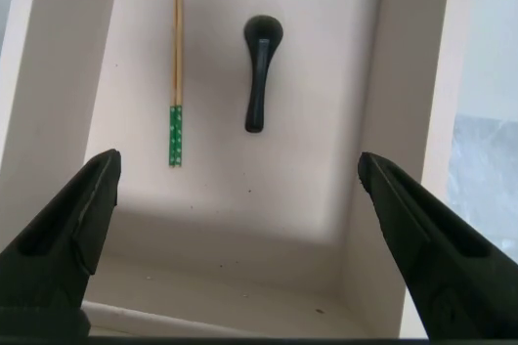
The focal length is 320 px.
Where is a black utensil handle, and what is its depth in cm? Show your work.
Pixel: (260, 66)
Endpoints: (253, 132), (262, 39)
Size in the image = √((262 - 253)² + (132 - 39)²) = 93 px
Physical size ≈ 10.4 cm
Depth = focal length × physical size / size in the image = 320 × 10.4 / 93 = 35.8 cm
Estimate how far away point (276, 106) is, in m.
0.368
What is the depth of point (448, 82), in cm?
22.9
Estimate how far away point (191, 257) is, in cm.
37.2
